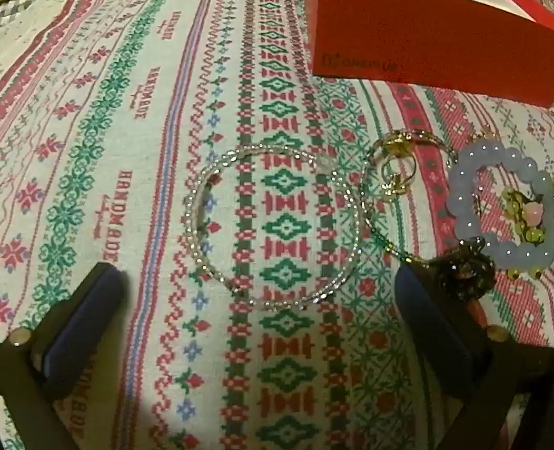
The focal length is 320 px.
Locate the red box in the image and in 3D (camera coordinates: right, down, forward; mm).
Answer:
[427, 29], at (77, -92, 126)

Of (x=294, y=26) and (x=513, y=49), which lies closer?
(x=513, y=49)

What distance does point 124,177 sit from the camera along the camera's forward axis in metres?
0.125

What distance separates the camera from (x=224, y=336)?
0.092 meters

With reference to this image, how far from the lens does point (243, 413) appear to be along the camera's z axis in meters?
0.080

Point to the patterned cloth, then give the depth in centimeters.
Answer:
[85, 171], 12.5 centimeters

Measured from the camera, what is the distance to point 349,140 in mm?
133

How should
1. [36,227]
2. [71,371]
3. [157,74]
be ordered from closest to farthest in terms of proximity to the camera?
[71,371] < [36,227] < [157,74]

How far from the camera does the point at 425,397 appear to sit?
0.275ft

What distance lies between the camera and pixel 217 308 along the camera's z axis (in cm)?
9.7

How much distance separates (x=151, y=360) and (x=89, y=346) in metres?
0.020

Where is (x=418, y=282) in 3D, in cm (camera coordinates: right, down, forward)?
(4.3, 1.9, 9.1)

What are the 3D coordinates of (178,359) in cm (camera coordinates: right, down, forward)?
(-2.8, 4.1, 8.8)

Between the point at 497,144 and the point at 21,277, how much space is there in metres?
0.229

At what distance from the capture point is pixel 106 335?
0.093 m

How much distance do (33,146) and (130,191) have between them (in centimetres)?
7.6

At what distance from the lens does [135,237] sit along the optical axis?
0.112 meters

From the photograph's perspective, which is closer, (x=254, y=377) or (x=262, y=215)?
(x=254, y=377)

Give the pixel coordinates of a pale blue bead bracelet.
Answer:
[506, 208]

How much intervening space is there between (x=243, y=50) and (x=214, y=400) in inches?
6.56

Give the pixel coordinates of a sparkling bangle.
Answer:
(269, 229)

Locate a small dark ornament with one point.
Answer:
(464,271)
